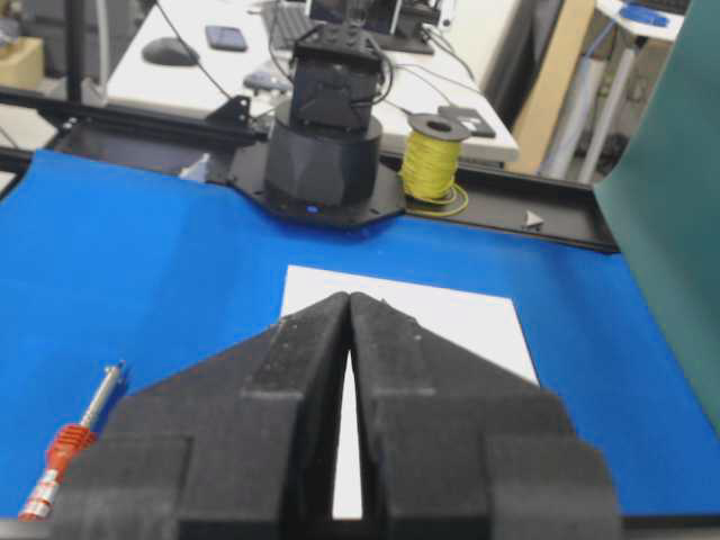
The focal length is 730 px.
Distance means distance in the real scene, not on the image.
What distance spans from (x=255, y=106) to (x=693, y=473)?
779 millimetres

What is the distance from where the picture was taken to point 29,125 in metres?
2.033

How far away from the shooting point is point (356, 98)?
68.9cm

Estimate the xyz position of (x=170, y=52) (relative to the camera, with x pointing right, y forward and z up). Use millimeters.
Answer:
(-301, 1191, 372)

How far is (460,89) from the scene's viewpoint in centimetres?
135.3

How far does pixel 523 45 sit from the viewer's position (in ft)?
7.407

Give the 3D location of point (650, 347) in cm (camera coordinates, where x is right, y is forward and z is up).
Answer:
(27.2, 67.4, -6.1)

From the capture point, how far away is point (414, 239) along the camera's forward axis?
78.0 cm

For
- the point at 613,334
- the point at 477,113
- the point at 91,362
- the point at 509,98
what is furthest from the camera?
the point at 509,98

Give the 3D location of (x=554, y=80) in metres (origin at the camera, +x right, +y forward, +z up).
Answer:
(0.634, 2.333, 0.639)

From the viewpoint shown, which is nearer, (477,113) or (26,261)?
(26,261)

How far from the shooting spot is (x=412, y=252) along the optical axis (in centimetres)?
75.4

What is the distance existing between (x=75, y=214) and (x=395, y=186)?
1.135 ft

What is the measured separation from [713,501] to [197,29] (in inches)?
47.38

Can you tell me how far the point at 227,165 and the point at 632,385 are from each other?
0.520 meters

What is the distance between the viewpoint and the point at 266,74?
116.7cm

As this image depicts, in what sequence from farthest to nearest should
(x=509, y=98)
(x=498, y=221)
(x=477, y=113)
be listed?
(x=509, y=98), (x=477, y=113), (x=498, y=221)

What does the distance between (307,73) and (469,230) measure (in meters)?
0.265

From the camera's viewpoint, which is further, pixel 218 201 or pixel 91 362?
pixel 218 201

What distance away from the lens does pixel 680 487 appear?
0.523m

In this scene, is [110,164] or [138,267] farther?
[110,164]

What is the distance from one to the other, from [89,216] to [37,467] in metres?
0.315

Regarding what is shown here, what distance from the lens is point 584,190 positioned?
942mm
